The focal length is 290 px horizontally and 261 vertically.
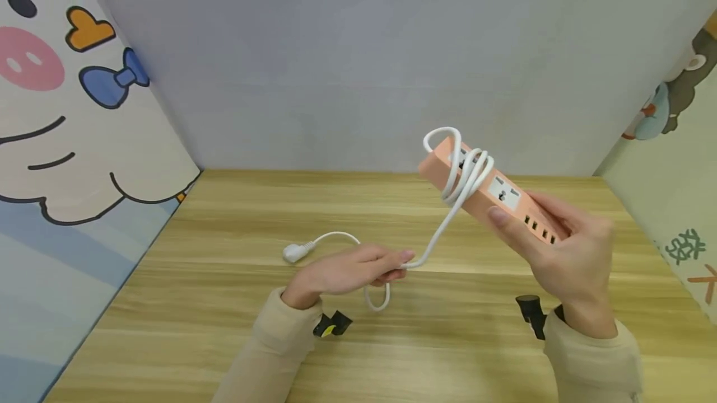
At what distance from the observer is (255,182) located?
2.324 ft

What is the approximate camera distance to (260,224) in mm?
613

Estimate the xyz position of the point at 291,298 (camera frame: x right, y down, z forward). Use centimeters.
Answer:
(-8.0, 11.9, 31.7)

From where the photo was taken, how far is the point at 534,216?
272 mm

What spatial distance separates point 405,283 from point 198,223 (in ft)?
1.511

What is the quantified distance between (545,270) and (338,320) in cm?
25.4

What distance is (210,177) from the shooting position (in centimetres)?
73.3

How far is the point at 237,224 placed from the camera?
614 mm

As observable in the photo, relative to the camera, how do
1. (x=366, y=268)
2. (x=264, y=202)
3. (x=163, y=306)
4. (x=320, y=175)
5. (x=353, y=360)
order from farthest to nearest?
(x=320, y=175)
(x=264, y=202)
(x=163, y=306)
(x=353, y=360)
(x=366, y=268)

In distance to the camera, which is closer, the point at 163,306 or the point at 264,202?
the point at 163,306

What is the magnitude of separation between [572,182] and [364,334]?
0.595 metres

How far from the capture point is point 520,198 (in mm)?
279

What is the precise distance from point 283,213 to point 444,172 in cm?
45.2

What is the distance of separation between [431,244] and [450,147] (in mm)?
107

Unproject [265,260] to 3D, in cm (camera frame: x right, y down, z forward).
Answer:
(-18.9, 12.2, 54.8)

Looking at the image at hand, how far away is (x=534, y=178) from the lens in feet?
2.255

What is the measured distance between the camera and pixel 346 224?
0.607m

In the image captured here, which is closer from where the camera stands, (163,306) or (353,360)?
(353,360)

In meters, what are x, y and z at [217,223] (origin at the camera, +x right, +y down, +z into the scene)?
(-0.317, 0.050, 0.619)

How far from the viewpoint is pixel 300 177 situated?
72.2 centimetres

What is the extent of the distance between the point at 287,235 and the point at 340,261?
0.299 metres

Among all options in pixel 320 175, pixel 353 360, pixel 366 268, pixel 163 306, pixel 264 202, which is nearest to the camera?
pixel 366 268
